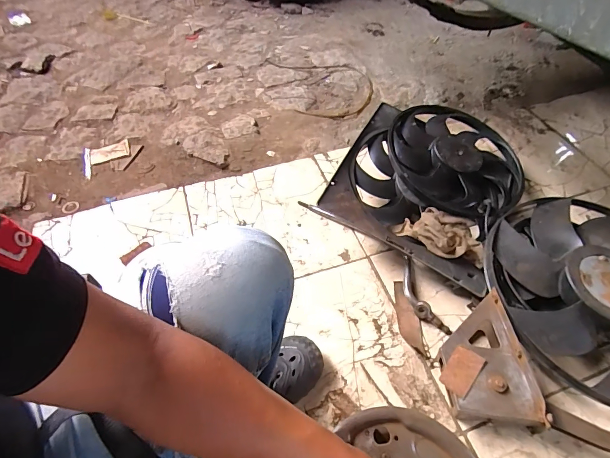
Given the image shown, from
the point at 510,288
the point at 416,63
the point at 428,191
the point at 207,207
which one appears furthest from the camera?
the point at 416,63

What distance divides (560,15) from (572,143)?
0.688 m

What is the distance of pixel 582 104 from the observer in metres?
1.118

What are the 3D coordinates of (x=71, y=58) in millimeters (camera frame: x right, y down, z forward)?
(-854, -625, 1271)

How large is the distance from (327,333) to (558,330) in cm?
43.1

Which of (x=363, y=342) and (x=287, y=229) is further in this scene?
(x=287, y=229)

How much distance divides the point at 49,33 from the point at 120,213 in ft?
3.136

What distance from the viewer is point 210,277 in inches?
12.16

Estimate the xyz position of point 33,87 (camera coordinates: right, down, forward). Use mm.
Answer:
(-875, -456, 1121)

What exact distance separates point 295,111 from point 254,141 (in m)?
0.199

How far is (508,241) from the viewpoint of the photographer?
74.4 cm

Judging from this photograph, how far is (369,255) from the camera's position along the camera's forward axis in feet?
2.809

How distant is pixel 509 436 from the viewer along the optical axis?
24.41 inches

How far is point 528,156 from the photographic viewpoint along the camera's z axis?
1022 mm

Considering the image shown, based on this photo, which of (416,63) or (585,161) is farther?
(416,63)

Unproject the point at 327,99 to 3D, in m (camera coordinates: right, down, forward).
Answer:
(0.079, -0.454, 1.218)

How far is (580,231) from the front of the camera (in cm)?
78.6

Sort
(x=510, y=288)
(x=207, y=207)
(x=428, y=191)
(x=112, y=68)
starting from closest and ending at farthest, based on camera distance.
(x=510, y=288) < (x=428, y=191) < (x=207, y=207) < (x=112, y=68)

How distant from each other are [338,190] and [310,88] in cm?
61.7

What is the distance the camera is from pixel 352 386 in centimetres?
67.5

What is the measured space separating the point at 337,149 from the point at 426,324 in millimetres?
574

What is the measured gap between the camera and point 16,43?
4.184ft

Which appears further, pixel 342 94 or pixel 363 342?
pixel 342 94
